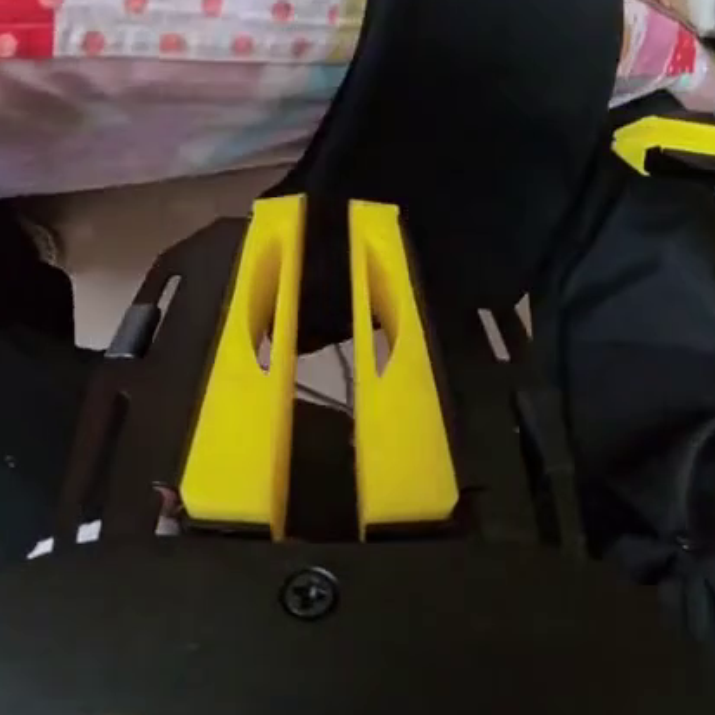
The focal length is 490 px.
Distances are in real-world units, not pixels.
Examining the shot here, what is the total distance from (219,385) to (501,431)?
0.046 m

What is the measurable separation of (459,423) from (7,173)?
246 millimetres

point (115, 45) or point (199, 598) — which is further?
point (115, 45)

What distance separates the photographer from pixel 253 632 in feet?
0.173

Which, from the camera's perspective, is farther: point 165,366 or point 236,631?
point 165,366

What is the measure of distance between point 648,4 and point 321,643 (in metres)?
0.573

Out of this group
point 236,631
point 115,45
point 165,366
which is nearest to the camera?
point 236,631

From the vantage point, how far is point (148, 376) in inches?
3.14

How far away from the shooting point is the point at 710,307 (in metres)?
0.462

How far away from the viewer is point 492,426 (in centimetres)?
7.9

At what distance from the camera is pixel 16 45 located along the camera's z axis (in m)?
0.121

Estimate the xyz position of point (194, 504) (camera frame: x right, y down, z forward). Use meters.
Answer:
(-0.023, 0.022, 0.068)

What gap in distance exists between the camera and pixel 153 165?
244 mm

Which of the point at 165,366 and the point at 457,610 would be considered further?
the point at 165,366

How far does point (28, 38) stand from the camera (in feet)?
0.399

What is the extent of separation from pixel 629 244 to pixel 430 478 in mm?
525

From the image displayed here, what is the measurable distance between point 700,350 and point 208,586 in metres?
0.551

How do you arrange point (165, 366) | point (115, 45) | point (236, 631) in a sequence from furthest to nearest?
point (115, 45) > point (165, 366) > point (236, 631)

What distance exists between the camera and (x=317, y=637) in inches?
2.08

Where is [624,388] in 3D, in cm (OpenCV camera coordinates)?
(26.6, 4.4, 46.1)

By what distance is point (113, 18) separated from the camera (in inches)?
5.34

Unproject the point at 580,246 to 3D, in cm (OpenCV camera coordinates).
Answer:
(26.0, -11.6, 52.3)

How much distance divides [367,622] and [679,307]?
1.773 ft
